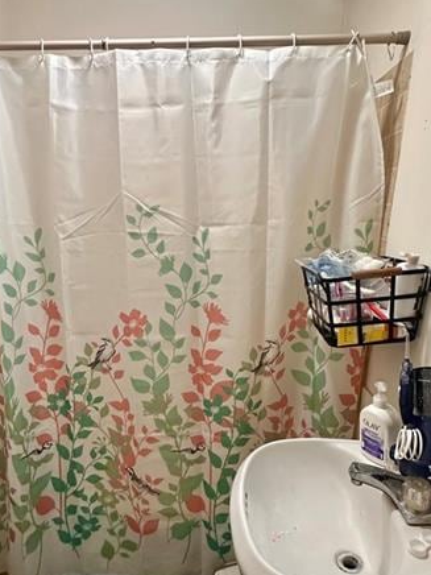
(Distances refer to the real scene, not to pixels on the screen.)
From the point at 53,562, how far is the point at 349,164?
1.66 m

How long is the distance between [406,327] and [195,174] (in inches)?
28.0

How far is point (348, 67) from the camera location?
3.90 ft

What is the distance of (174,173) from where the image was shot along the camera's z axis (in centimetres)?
122

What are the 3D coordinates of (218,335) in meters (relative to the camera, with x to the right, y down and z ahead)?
(0.00, 0.16, 1.28)

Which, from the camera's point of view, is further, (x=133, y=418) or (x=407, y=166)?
(x=133, y=418)

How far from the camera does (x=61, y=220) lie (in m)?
1.23

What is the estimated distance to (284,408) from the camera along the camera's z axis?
1328mm

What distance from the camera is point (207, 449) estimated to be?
133 cm

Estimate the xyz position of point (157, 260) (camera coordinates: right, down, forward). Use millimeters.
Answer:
(-181, -78, 1248)

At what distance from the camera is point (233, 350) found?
50.4 inches

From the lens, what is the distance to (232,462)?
133 centimetres

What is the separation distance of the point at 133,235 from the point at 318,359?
687 millimetres

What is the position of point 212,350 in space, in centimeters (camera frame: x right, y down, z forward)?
(-1, 20, 128)

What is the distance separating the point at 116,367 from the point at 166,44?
0.96 meters

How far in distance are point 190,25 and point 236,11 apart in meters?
0.18

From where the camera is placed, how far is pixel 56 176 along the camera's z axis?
47.8 inches

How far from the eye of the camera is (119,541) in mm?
1389

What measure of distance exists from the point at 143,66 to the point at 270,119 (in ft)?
1.29

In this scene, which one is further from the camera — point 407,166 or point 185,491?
point 185,491
